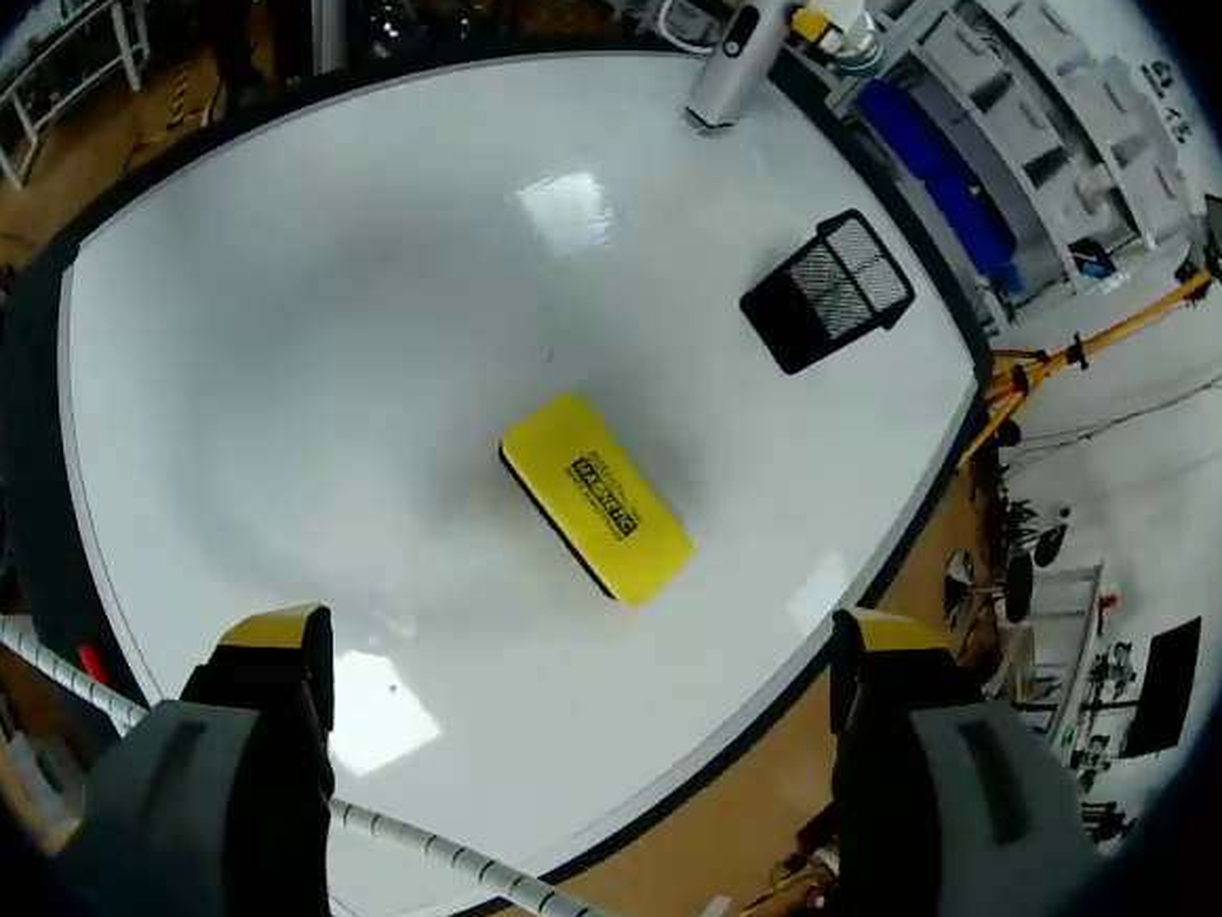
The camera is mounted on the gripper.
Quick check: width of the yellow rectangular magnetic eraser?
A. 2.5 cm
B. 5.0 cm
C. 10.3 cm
B
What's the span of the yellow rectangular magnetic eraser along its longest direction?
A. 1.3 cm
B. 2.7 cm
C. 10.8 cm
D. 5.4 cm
C
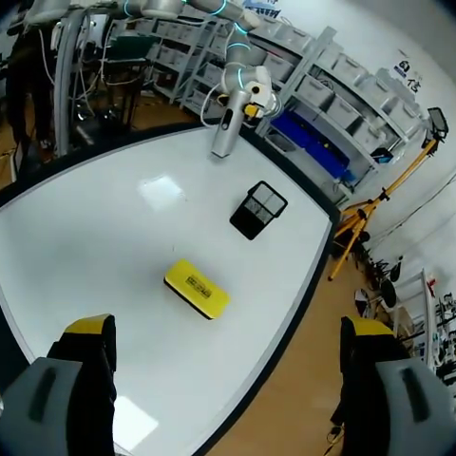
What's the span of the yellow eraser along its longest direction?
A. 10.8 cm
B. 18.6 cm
A
